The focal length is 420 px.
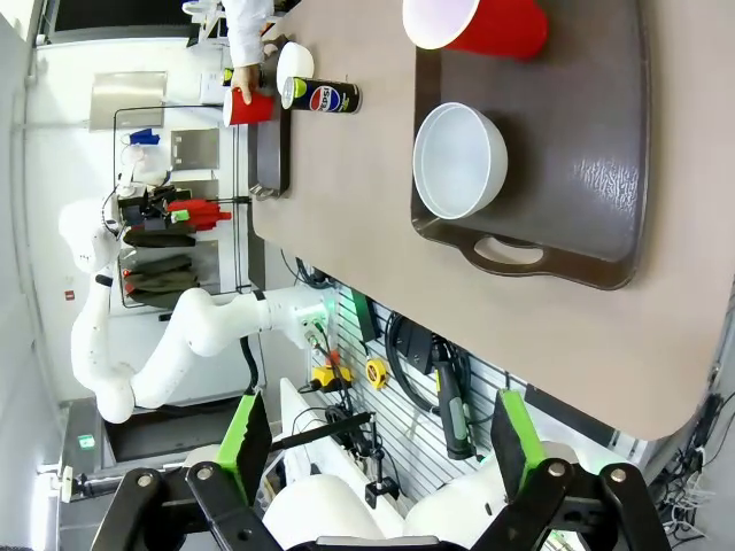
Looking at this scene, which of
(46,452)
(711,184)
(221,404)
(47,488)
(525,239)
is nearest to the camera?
(711,184)

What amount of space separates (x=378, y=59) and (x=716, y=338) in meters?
0.55

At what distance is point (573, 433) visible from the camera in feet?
1.61

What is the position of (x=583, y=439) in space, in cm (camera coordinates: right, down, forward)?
(27.9, 20.4, 47.8)

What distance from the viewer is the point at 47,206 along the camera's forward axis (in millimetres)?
2987

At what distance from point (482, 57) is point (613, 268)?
258mm

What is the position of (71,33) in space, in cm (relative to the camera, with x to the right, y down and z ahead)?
(-268.8, -223.8, 251.2)

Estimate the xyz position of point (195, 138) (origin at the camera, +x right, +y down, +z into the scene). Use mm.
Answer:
(-1637, -1351, 3451)

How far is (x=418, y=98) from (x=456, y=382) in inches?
18.04

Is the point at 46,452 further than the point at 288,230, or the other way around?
the point at 46,452

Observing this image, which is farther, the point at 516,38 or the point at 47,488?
the point at 47,488

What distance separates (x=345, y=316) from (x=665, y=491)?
105.0cm

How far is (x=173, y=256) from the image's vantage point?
3.55 m

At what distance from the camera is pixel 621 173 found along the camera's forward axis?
0.948 ft

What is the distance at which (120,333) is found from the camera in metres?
3.67

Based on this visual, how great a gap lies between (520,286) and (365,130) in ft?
1.17

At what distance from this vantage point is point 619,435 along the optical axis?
445 mm

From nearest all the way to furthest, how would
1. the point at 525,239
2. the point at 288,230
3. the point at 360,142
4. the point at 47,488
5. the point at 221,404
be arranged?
the point at 525,239 < the point at 360,142 < the point at 288,230 < the point at 47,488 < the point at 221,404

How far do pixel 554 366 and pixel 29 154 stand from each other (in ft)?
13.99

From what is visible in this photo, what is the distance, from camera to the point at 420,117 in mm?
464

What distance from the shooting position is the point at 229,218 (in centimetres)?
364.4

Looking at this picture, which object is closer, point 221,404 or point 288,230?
point 288,230

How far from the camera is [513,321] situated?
416 millimetres
